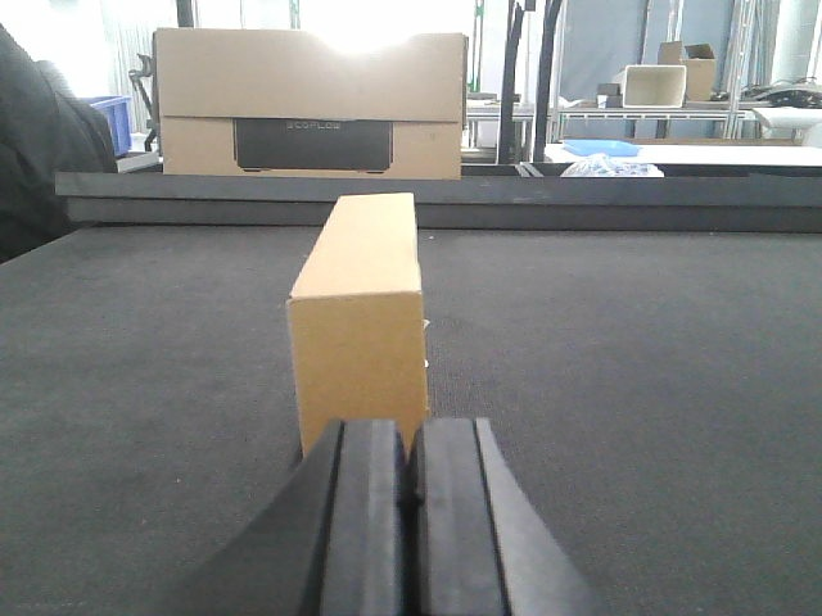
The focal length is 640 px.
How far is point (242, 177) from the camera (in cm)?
96.9
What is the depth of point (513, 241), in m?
0.92
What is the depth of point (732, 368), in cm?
52.8
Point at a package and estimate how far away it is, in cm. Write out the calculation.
Location: (360, 334)
Edge pixels: (289, 327), (423, 317)
Span in the image = √((423 − 289)² + (327 − 317)²) = 134 px
True span ≈ 6.6 cm
Depth = focal length × true span / span in the image = 640 × 6.6 / 134 = 31.5 cm
